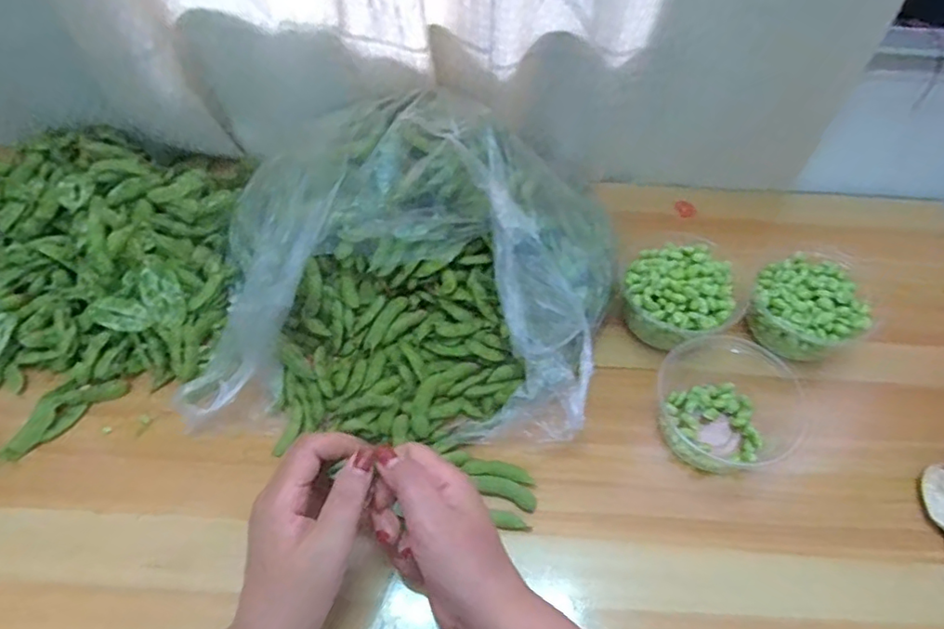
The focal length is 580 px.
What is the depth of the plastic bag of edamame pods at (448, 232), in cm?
48.6
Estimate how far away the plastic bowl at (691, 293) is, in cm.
52.2
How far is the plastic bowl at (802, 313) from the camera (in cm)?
53.1
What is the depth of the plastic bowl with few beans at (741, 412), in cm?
48.3
